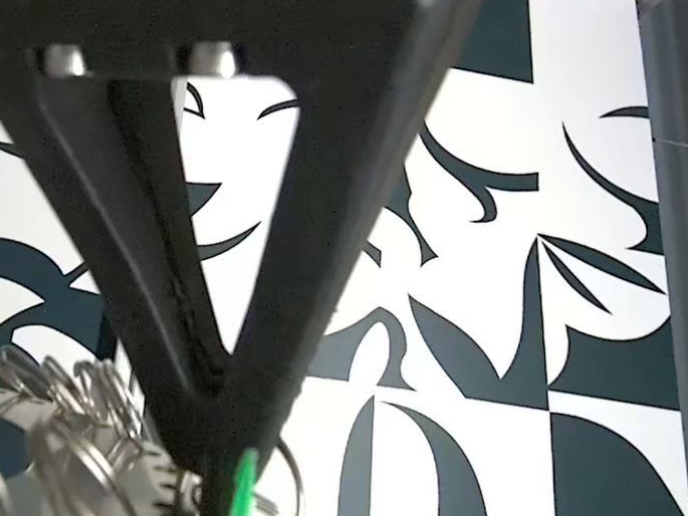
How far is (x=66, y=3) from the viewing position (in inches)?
3.01

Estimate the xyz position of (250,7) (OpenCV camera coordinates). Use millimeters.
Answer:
(-11, -26, 72)

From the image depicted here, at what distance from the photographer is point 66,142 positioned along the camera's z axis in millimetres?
90

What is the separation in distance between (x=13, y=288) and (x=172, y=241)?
0.543 m

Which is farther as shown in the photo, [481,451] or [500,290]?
[500,290]

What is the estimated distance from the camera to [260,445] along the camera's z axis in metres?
0.107

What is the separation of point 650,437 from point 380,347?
271 mm

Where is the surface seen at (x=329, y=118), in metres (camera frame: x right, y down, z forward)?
(-0.002, -0.015, 0.077)

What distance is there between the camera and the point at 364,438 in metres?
0.641

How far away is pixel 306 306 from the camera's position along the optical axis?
93 mm

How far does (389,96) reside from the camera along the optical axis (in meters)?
0.075

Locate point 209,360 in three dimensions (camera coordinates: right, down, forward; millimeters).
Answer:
(-23, 15, 109)

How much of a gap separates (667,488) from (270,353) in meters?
0.714

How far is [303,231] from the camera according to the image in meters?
0.087

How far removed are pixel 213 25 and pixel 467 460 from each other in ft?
2.080

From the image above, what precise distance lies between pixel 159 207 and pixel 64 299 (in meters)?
0.533

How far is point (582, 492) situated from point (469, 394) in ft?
0.416

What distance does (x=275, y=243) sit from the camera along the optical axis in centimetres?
8.9

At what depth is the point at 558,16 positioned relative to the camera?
33.00 inches
